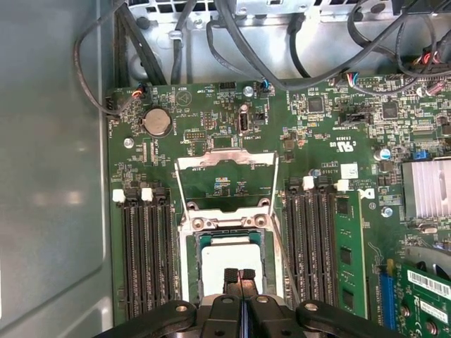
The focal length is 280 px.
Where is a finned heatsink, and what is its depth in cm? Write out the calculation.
Position in the image: (426, 179)
Edges: (426, 161), (429, 217)
Size in the image = √((429 − 426)² + (217 − 161)²) = 56 px
True size ≈ 4.1 cm
Depth = focal length × true size / size in the image = 280 × 4.1 / 56 = 20.5 cm
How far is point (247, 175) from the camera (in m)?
0.214
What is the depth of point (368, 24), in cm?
23.5
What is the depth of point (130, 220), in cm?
20.8
